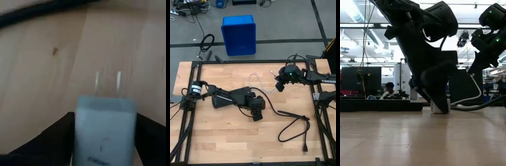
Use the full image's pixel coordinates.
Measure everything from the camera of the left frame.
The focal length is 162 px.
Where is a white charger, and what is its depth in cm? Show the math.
Pixel: (104, 134)
Edge pixels: (75, 134), (133, 138)
Apparent size = √((133 − 75)² + (138 − 134)²) = 58 px
Real size ≈ 3.0 cm
Depth = focal length × real size / apparent size = 162 × 3.0 / 58 = 8.4 cm
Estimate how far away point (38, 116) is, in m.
0.114
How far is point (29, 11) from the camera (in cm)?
11.5
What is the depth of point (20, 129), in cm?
11.3
